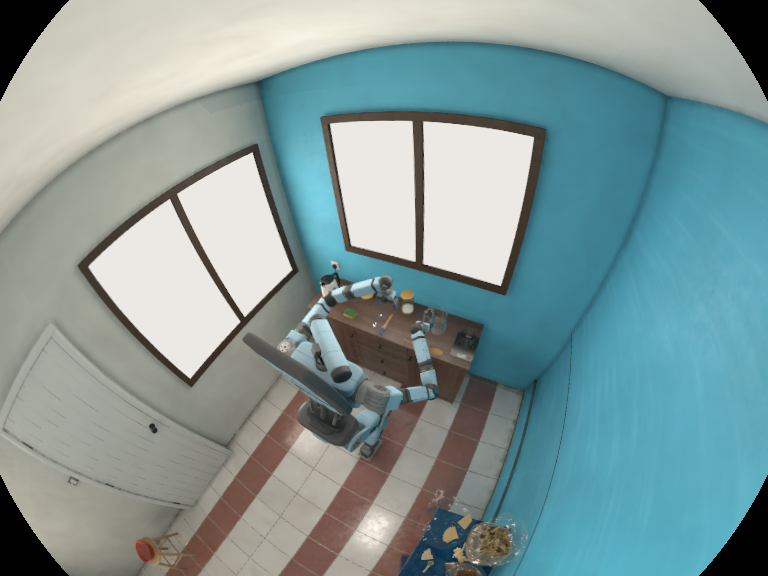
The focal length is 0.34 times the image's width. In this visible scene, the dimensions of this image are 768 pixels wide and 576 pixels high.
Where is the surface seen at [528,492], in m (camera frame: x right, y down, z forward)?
(0.876, 1.240, 1.034)

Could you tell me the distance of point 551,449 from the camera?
1.079 metres

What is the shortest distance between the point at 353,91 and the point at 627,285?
1.738 metres

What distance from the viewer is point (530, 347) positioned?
5.809 ft

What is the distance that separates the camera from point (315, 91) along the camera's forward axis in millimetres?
1207

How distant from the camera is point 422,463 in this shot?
1.822 meters

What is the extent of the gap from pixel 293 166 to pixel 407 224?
98.1cm

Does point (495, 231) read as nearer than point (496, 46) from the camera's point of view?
No

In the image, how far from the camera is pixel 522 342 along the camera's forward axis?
5.845 feet

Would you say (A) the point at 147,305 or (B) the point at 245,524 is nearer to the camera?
(A) the point at 147,305

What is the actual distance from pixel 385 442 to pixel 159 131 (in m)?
2.829

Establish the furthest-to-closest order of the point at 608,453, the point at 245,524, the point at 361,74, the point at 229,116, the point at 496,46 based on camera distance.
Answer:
1. the point at 245,524
2. the point at 229,116
3. the point at 361,74
4. the point at 496,46
5. the point at 608,453

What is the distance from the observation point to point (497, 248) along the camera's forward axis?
1393 millimetres

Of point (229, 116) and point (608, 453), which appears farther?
point (229, 116)

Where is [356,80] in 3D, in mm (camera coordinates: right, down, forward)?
(-149, -1126, 1074)

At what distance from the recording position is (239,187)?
1.543m

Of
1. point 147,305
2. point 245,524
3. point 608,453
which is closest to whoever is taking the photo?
point 608,453

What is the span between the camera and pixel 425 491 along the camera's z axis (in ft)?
5.370

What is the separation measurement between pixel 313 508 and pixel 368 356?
58.97 inches

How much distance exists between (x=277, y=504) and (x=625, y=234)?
315.3cm

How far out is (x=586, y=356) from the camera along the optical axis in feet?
3.663

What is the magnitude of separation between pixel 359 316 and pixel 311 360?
0.847 metres

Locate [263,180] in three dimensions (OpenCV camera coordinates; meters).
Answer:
(-0.913, -0.814, 1.687)
